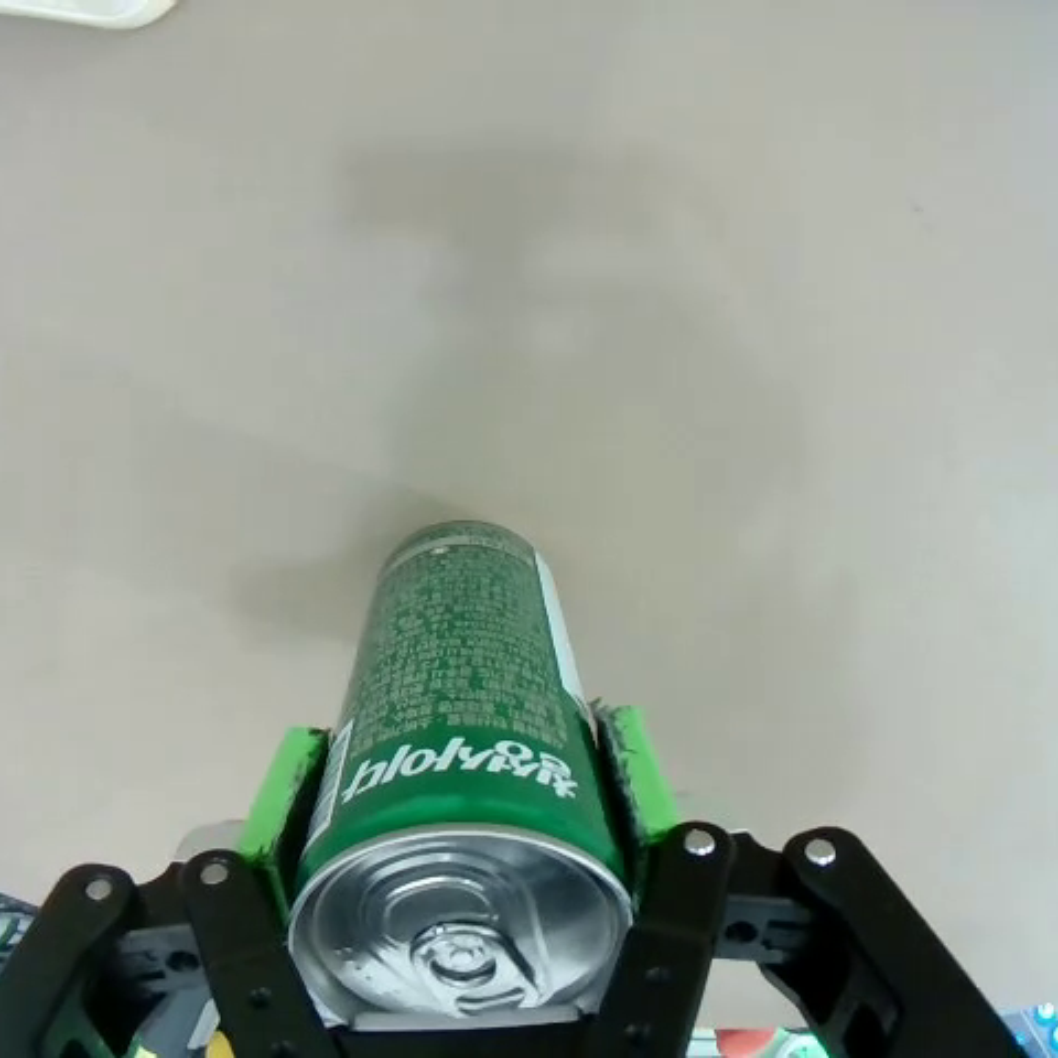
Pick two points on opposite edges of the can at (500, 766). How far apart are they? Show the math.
True size ≈ 4.2 cm
Edges: (323, 775), (598, 762)
Size in the image = √((598 - 323)² + (775 - 762)²) = 275 px
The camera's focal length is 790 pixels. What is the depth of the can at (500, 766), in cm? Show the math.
Depth = focal length × true size / size in the image = 790 × 4.2 / 275 = 12.1 cm
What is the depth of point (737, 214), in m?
0.196
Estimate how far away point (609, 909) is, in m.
0.095
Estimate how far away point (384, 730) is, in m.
0.116
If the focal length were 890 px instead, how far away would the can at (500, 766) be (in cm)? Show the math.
Depth = focal length × true size / size in the image = 890 × 4.2 / 275 = 13.6 cm
